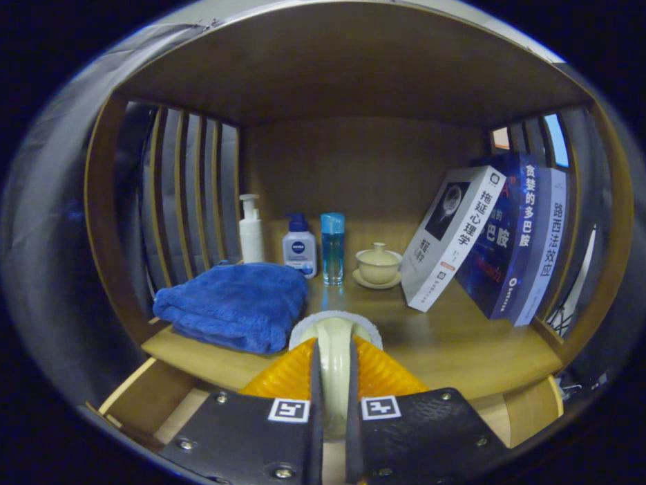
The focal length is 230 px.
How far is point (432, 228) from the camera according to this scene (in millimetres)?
343

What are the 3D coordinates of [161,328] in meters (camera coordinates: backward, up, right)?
(-0.234, -0.132, -0.230)

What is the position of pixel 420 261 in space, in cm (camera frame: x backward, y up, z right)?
(-33.0, -3.3, 15.2)

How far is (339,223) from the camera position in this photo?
360 mm

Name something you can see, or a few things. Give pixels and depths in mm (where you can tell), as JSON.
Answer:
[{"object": "blue cap", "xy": [298, 221], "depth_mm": 395}, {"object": "drawer", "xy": [153, 403]}, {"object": "countertop", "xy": [440, 340], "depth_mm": 223}, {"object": "slatted side wall", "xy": [578, 223]}, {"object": "tall clear blue bottle", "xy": [332, 248]}, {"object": "white pump bottle", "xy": [251, 230], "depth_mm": 402}]

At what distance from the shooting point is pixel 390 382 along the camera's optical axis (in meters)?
0.077

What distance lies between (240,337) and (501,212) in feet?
1.206

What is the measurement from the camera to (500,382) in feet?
0.423

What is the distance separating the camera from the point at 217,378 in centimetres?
17.2

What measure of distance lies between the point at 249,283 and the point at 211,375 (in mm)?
144

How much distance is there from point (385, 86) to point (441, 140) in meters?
0.196

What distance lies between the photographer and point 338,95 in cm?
28.9

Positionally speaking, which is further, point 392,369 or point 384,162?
point 384,162

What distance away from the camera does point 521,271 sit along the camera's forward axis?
0.210 metres

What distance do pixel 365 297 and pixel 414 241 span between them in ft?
0.527

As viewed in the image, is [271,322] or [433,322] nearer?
[271,322]

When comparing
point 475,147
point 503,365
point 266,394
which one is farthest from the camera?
point 475,147

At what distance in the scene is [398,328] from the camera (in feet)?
0.853
